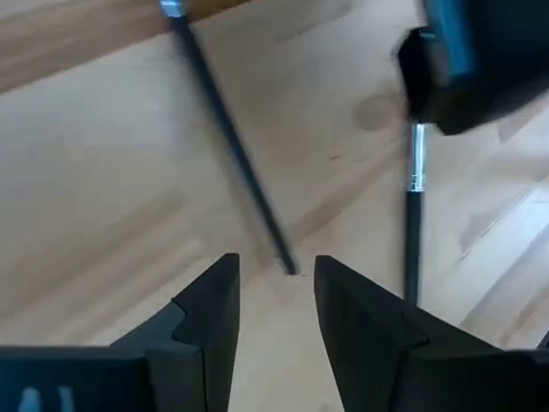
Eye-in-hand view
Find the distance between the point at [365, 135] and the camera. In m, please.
0.181 meters
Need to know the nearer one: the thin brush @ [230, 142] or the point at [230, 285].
the point at [230, 285]
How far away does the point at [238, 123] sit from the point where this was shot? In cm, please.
14.3 centimeters
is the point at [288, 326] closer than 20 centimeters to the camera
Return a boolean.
true
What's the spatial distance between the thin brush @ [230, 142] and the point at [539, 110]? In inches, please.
9.6 inches
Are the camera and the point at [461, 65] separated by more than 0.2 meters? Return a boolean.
false
